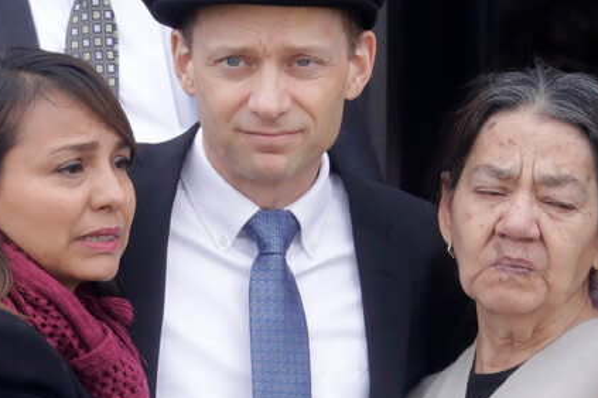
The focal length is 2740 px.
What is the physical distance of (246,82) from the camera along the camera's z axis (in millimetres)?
4903

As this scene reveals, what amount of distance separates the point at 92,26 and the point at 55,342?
158 centimetres

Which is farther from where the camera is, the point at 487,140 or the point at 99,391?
the point at 487,140

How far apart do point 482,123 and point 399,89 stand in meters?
3.03

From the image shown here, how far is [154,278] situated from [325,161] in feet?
1.97

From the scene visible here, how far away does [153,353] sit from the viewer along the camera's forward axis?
15.5 ft

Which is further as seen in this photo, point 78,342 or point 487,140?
point 487,140

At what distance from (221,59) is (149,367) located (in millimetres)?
598

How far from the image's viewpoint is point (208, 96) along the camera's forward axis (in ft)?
16.2

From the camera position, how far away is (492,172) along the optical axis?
481cm

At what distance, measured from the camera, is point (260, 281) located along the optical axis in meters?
4.88

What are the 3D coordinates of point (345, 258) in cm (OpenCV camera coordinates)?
(9, 11, 509)

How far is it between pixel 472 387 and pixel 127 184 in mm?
762

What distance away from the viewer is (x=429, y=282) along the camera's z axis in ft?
17.1

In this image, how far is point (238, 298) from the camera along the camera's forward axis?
4.92 m

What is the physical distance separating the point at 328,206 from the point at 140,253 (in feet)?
1.55

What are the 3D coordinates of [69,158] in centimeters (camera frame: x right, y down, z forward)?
(-36, -6, 431)

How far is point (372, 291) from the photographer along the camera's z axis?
196 inches

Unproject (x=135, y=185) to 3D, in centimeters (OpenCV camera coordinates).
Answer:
(-30, -2, 503)

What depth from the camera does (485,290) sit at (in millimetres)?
4780
